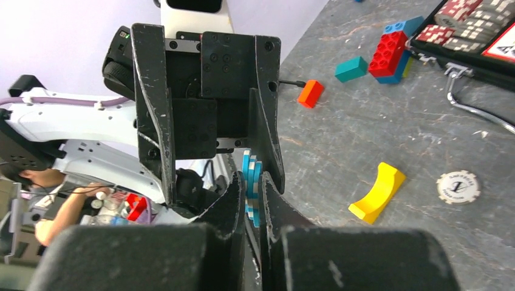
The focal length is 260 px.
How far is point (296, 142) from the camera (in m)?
0.524
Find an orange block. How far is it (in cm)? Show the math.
Pixel: (313, 89)
Endpoints: (304, 105), (318, 81)
Span in pixels = √((318 − 304)² + (105 − 81)²) = 28 px
Physical span ≈ 5.6 cm
Depth = focal length × physical span ÷ span in pixels = 260 × 5.6 ÷ 28 = 52.0 cm
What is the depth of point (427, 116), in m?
0.341
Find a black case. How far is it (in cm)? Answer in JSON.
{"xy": [492, 70], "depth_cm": 27.3}
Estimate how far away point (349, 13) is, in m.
0.577
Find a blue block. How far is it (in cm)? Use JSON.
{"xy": [406, 26], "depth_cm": 37.7}
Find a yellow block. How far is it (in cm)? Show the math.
Pixel: (367, 208)
Endpoints: (359, 217), (395, 167)
Span in pixels = √((395 − 359)² + (217 − 167)²) = 62 px
Physical span ≈ 7.5 cm
Depth = focal length × physical span ÷ span in pixels = 260 × 7.5 ÷ 62 = 31.5 cm
